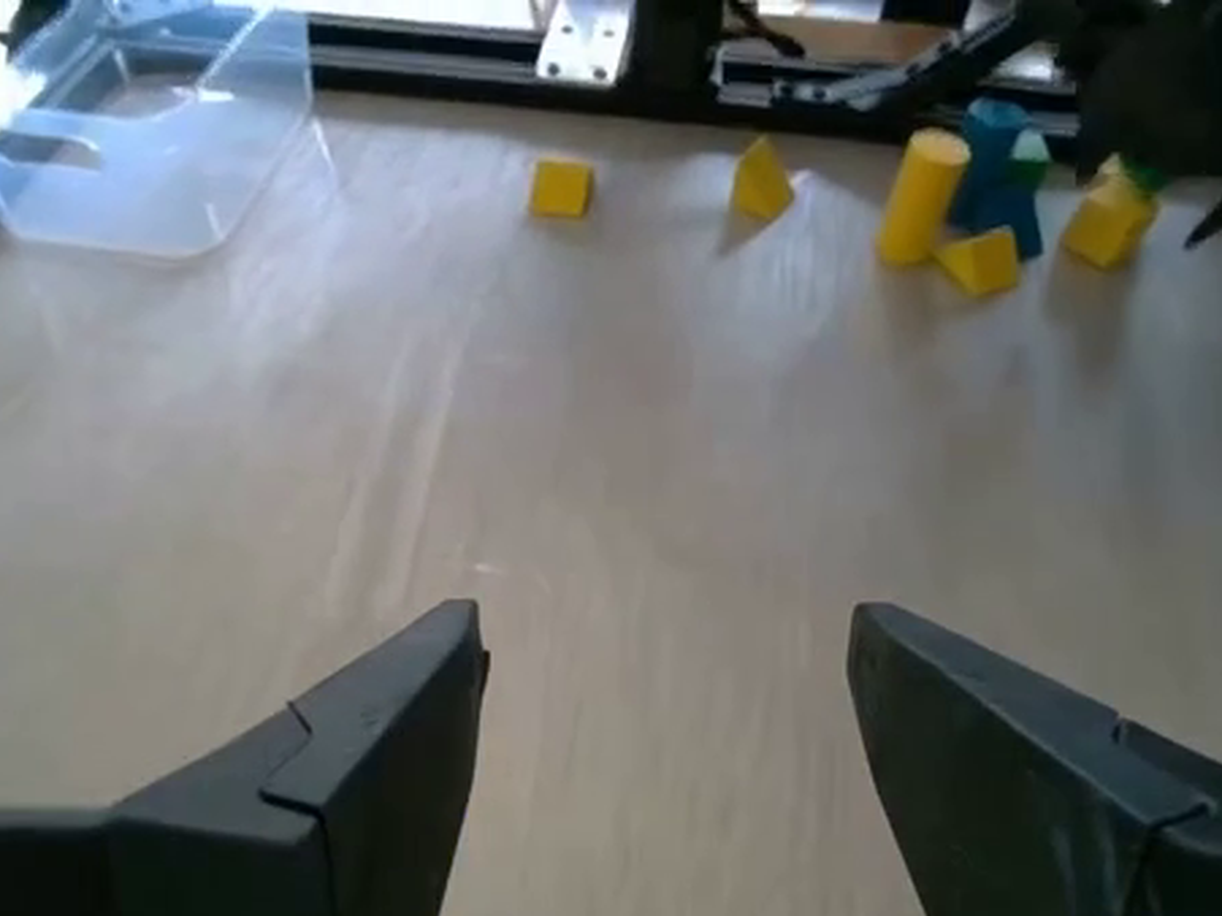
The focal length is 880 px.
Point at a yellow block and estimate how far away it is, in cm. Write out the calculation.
Position in the image: (979, 258)
Endpoints: (949, 274), (1016, 254)
Size in the image = √((1016 − 949)² + (274 − 254)²) = 70 px
Physical size ≈ 3.6 cm
Depth = focal length × physical size / size in the image = 880 × 3.6 / 70 = 45.3 cm
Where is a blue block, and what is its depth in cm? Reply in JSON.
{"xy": [998, 120], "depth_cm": 45.2}
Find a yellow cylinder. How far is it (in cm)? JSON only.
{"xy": [938, 153], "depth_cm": 43.0}
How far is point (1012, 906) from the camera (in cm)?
7.3
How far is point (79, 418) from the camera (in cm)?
38.4
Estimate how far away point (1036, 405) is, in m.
0.408
